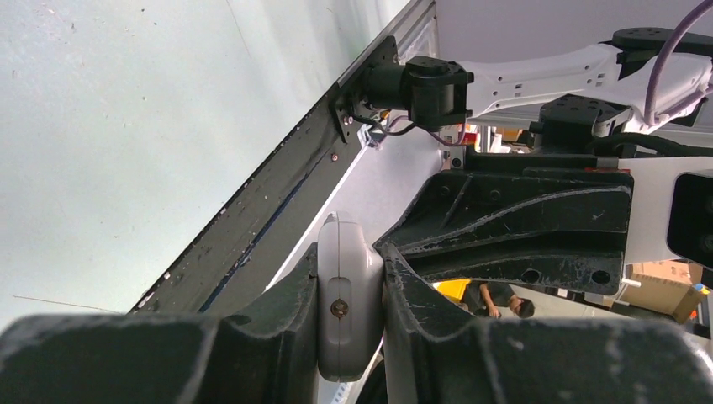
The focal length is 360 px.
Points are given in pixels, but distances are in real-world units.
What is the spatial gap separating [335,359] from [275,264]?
349 millimetres

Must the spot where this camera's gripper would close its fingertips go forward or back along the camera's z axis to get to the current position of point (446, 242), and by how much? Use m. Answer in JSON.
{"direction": "forward", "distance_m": 0.026}

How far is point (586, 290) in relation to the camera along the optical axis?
7.41 inches

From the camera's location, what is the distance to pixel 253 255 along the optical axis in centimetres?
39.9

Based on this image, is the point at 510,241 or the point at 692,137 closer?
the point at 510,241

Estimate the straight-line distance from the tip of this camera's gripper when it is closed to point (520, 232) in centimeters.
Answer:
9.0

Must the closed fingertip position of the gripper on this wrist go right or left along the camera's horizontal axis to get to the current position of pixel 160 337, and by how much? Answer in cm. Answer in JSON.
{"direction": "left", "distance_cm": 1.7}

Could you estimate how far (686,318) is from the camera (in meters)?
3.41

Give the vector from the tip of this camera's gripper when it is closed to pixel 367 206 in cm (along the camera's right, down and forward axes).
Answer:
(1.6, -1.2, 47.4)

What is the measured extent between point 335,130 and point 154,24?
26.2 centimetres

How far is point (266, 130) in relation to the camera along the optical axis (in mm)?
384

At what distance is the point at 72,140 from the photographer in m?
0.23

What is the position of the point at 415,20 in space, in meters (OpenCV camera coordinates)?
(0.102, -0.329, 0.651)

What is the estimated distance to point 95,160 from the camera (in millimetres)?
247

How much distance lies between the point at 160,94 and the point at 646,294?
450.3cm

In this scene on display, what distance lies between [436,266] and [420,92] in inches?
12.99

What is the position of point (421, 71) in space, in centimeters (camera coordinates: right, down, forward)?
(7.9, -16.6, 45.9)

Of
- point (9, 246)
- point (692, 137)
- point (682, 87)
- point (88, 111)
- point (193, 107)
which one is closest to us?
point (9, 246)

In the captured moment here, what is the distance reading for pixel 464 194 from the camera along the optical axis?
0.21 metres

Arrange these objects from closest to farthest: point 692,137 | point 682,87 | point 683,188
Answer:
point 683,188
point 682,87
point 692,137

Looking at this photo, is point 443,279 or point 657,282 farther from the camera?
point 657,282

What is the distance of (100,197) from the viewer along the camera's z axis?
25.4cm

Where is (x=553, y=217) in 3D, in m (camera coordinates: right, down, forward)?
(0.097, 0.007, 0.179)

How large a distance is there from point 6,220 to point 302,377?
240 millimetres

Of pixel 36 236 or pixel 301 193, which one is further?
pixel 301 193

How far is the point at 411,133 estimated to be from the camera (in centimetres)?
73.6

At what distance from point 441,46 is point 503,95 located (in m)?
0.37
